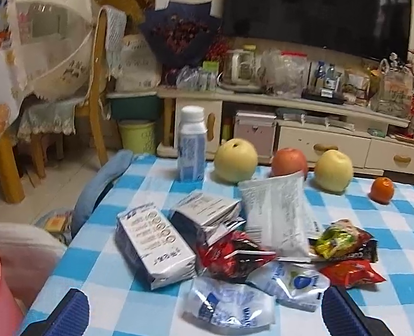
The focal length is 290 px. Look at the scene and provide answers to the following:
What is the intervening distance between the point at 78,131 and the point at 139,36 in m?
0.66

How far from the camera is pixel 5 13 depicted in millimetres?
1563

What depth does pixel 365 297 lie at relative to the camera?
28.9cm

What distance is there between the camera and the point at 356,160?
5.000 ft

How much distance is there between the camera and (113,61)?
4.615 feet

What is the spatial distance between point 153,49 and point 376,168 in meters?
1.44

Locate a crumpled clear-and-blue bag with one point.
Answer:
(228, 309)

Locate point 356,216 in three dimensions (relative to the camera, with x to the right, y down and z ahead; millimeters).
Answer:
(262, 78, 454)

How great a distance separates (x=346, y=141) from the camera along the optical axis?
1490 millimetres

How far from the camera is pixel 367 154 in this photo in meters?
1.51

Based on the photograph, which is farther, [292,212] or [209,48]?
[209,48]

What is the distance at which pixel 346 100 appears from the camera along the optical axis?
4.930 feet

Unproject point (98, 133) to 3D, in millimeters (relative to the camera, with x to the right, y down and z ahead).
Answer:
(-569, -190, 1450)

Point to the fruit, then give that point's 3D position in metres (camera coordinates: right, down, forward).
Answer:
(237, 160), at (0.055, -0.014, 0.517)

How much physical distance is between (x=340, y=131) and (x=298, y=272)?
1.37m

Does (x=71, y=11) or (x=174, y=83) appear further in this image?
(x=174, y=83)

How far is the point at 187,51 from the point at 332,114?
0.88m

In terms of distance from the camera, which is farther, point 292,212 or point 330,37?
point 330,37

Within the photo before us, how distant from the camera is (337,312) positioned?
0.297ft
